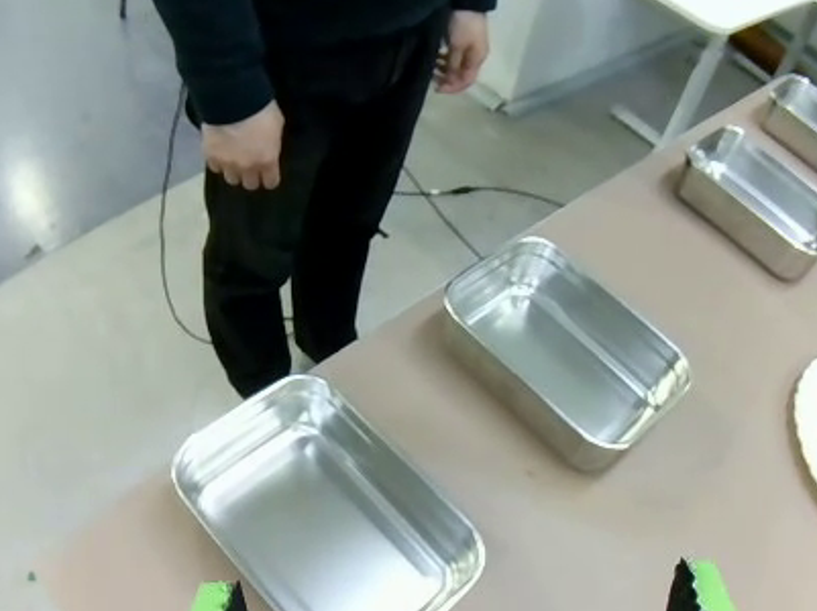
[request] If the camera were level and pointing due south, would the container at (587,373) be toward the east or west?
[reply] West
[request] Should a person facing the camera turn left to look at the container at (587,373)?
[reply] Yes
